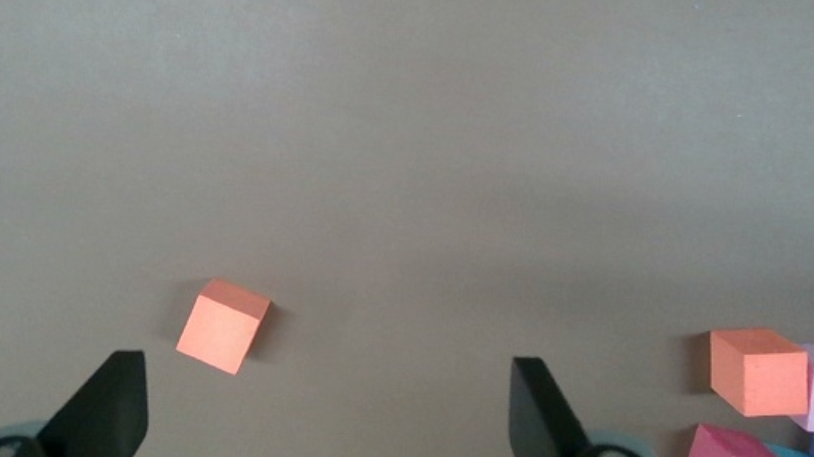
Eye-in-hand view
> If you stood behind the camera looking the way it points, which hand would be on the side of the pink block at (720, 448): right or left?
a: left
b: right
b
> A person stands opposite the camera, facing it. Is 'reach left from the orange block at (226, 317)' the right advice for getting the pink block at (720, 448)?
a: no
b: yes
b
